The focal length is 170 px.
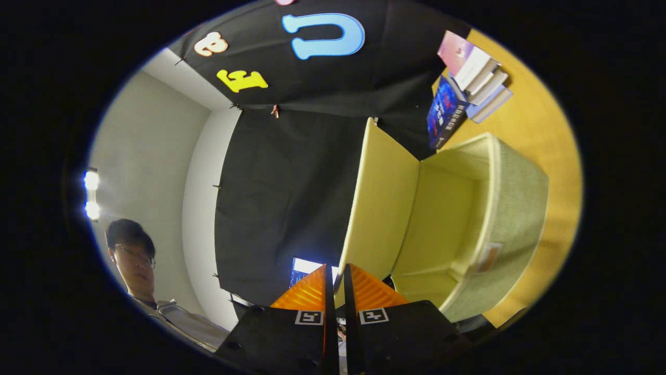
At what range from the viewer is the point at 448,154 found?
20.2 cm

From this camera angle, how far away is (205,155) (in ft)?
4.875

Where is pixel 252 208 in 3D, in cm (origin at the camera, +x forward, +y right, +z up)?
(115.4, -64.3, -12.0)

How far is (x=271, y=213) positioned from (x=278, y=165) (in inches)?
15.15

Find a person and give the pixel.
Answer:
(136, 255)

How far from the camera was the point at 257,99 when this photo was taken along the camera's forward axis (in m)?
0.963

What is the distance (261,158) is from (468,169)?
1230 mm

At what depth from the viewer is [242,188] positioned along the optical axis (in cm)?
116.4

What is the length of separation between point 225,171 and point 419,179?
1419 millimetres

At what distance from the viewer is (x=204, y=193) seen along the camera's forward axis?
146.7 cm

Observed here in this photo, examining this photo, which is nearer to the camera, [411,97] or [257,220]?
[411,97]

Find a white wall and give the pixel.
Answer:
(151, 156)

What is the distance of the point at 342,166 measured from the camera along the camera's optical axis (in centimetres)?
106.6

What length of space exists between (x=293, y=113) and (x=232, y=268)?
1.577m

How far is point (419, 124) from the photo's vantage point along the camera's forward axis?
2.847 feet

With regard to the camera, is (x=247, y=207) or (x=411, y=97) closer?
(x=411, y=97)

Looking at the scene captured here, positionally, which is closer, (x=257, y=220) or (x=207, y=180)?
(x=257, y=220)

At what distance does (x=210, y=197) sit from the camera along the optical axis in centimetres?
145.2

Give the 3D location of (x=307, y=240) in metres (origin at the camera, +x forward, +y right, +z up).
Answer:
(1.106, -0.211, -0.360)

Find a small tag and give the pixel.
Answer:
[489,258]

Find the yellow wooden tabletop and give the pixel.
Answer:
[541, 130]
